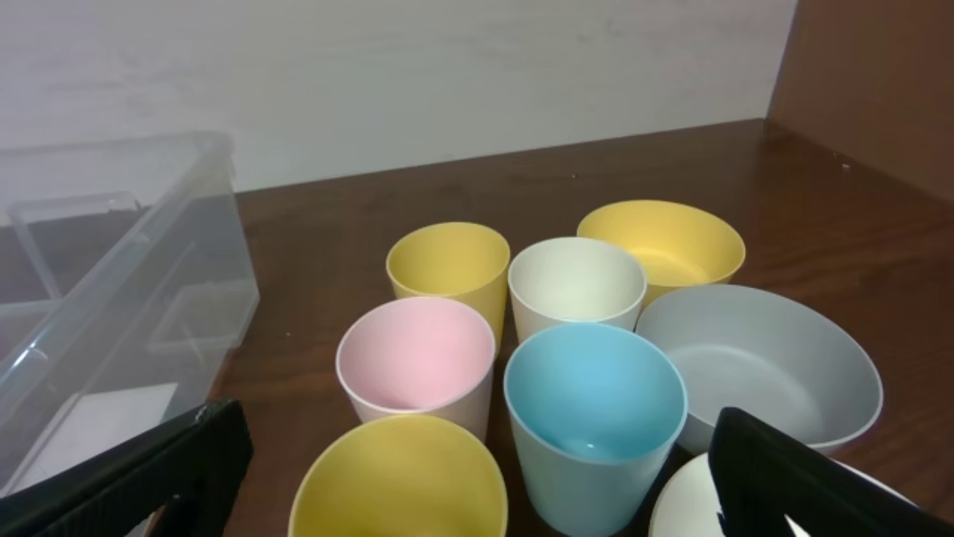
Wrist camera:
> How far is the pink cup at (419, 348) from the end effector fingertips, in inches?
7.2 inches
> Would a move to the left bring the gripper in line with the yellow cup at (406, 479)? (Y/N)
Y
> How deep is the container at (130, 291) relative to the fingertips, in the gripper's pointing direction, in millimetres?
138 millimetres
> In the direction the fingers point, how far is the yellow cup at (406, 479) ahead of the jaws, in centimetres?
8.2 centimetres
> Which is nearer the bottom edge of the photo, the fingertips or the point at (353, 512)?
The point at (353, 512)
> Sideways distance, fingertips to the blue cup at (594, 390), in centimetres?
Right by 6.3 centimetres
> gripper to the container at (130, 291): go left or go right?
Left
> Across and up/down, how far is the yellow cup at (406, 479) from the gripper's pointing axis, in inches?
Left by 1.2 inches; down by 4.0 inches
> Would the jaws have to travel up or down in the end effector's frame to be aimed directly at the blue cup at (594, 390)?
Down
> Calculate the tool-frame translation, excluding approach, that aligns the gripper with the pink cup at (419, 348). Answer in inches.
Left by 1.2 inches; down by 3.4 inches
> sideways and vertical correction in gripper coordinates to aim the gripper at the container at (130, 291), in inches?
Left by 6.7 inches; down by 1.5 inches
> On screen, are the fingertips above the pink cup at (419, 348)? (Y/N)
N
